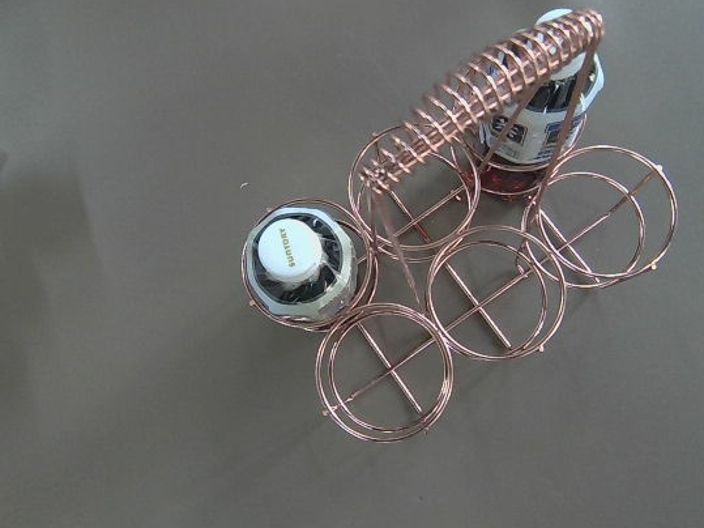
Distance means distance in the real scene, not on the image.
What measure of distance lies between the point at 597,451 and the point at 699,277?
160 mm

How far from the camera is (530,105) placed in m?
0.332

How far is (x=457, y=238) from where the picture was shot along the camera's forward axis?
1.539ft

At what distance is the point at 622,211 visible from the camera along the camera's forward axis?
49.6 centimetres

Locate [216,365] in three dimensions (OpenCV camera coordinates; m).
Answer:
(-0.114, 0.085, 0.510)

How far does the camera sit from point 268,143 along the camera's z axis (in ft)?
1.763

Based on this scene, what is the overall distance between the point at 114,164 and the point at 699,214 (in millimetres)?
502

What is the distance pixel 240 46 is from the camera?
55.5 cm

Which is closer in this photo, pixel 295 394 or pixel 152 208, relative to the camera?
pixel 295 394

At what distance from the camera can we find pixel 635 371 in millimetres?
475

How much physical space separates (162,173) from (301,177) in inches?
4.94

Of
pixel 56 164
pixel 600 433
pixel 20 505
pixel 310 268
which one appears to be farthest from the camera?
pixel 56 164

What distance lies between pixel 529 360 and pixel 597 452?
0.085 meters

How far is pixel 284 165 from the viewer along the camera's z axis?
20.96 inches

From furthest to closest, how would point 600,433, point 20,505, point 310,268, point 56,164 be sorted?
1. point 56,164
2. point 20,505
3. point 600,433
4. point 310,268

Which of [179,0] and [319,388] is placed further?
[179,0]

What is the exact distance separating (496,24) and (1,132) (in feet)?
1.522

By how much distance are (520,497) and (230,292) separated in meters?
0.285

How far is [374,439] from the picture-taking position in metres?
0.483

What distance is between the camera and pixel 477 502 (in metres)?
0.472

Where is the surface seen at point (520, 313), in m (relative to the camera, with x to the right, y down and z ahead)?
(0.136, 0.040, 0.492)

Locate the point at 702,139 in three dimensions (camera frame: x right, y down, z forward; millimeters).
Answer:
(289, -103, 498)
